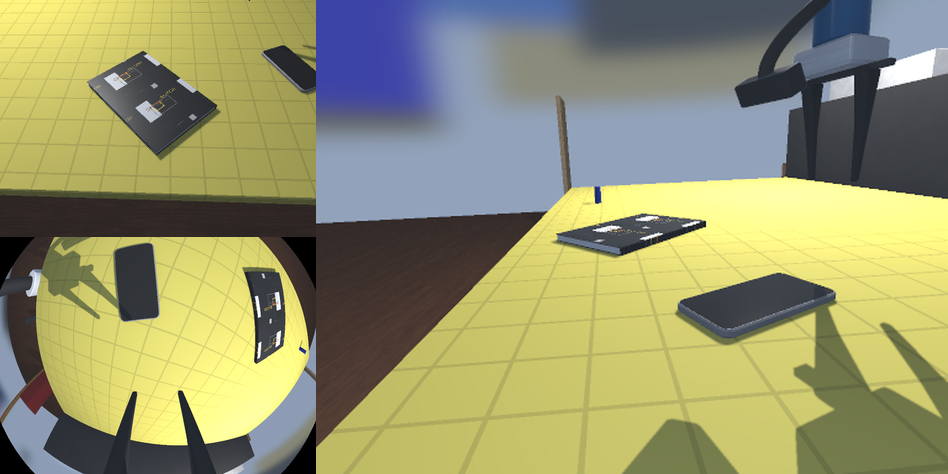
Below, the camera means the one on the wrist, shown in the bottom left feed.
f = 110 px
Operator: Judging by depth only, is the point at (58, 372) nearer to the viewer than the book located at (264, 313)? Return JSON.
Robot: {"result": false}
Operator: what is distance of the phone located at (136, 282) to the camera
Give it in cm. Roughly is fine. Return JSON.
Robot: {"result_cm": 14}
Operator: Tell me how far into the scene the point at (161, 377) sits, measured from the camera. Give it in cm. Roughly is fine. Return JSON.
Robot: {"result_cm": 24}
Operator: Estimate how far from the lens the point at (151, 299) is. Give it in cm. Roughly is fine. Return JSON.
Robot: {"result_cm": 16}
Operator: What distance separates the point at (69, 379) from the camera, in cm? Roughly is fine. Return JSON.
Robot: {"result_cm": 26}
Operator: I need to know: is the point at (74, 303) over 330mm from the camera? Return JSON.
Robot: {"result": false}
